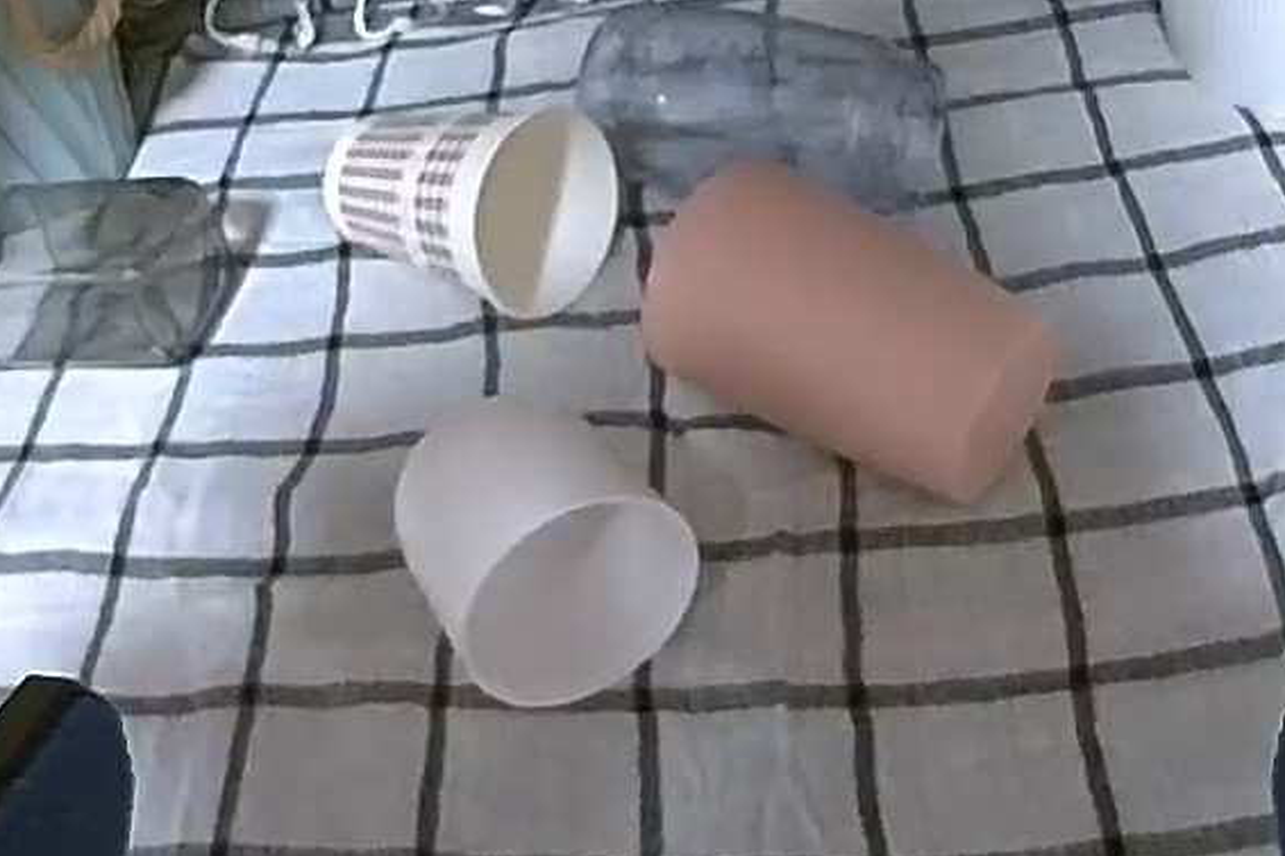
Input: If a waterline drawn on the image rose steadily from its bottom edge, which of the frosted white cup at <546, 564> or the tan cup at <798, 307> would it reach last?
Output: The tan cup
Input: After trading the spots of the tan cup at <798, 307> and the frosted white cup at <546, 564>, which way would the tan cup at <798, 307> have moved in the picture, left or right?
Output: Left
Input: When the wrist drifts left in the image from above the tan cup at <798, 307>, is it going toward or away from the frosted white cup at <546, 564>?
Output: Toward
